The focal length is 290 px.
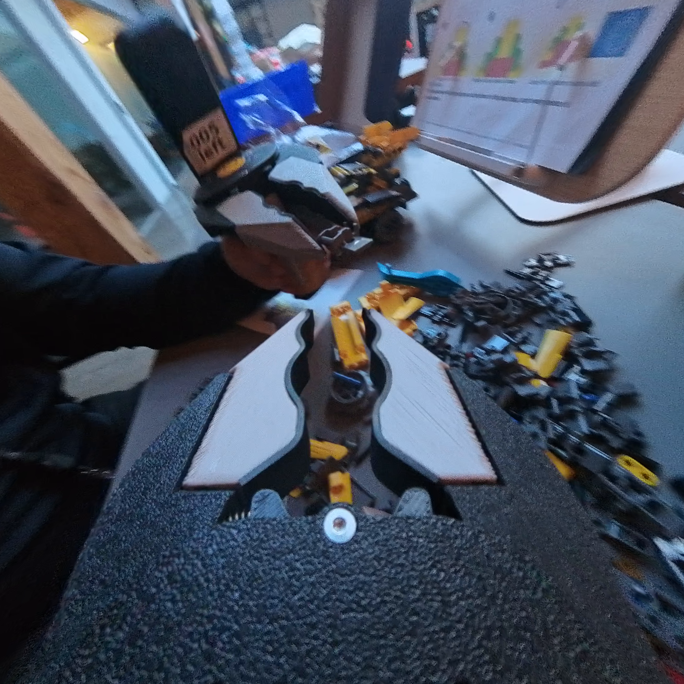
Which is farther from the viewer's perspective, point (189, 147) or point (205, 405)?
point (189, 147)

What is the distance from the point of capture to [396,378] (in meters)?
0.092

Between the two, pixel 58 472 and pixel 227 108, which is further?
pixel 227 108

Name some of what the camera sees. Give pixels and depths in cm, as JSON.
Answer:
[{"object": "tilted instruction sheet", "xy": [518, 85], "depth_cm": 26.8}]

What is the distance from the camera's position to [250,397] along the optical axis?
84 millimetres

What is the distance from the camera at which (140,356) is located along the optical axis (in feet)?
5.680

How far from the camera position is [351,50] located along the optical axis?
23.08 inches

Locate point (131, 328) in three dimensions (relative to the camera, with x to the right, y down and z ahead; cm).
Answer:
(-25.9, -1.6, 35.4)

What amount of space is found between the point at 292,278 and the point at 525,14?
1.042 feet

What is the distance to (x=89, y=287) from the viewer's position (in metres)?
0.353

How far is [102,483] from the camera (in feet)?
1.168

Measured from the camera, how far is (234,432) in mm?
73

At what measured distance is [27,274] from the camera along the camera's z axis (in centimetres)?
33.4

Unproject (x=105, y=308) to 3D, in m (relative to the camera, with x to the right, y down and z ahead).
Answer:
(-0.285, -0.040, 0.346)

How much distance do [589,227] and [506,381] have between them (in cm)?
21.7

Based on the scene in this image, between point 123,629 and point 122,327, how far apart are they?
1.308 ft

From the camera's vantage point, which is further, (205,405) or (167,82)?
(167,82)

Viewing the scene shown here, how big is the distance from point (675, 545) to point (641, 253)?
234 millimetres
